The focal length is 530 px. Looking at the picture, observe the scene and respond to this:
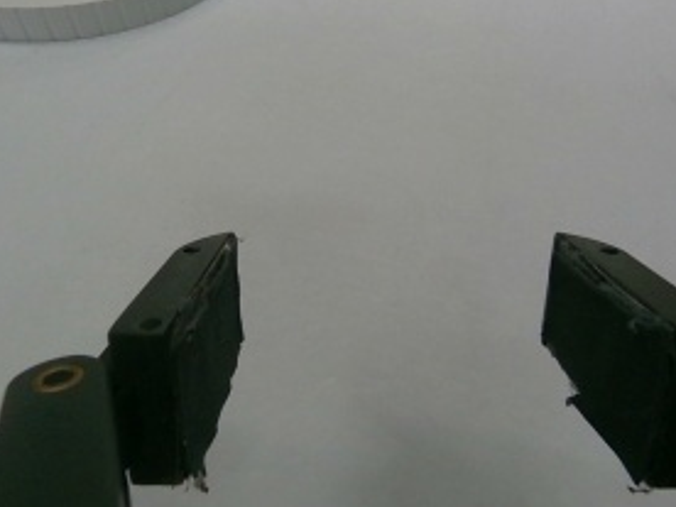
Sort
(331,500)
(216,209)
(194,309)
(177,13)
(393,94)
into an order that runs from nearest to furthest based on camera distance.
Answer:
(194,309)
(331,500)
(216,209)
(393,94)
(177,13)

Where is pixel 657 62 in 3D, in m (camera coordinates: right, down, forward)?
(0.150, -0.090, 0.243)

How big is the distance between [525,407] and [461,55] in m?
0.163

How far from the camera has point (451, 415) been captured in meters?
0.142

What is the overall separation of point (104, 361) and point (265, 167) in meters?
0.129

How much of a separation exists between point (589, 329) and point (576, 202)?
121 millimetres

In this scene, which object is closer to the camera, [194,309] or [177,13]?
[194,309]

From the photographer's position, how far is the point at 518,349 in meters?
0.155

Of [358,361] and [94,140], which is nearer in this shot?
[358,361]

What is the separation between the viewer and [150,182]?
0.185 metres

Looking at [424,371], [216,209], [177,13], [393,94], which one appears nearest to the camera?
[424,371]

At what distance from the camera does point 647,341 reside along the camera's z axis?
0.069 meters

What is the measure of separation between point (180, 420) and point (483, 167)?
15.6cm

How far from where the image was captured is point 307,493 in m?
0.130

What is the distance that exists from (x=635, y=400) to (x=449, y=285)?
9.5 cm

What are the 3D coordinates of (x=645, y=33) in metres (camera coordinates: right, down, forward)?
(0.153, -0.110, 0.258)

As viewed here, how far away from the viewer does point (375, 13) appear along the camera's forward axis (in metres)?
0.256

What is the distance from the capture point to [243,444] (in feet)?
0.445

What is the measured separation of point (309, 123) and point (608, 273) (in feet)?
0.482

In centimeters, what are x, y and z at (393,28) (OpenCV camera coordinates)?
(2.6, -10.7, 24.9)

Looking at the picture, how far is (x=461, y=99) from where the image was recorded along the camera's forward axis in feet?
0.723

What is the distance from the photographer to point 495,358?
152 millimetres

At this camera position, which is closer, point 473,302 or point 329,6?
point 473,302
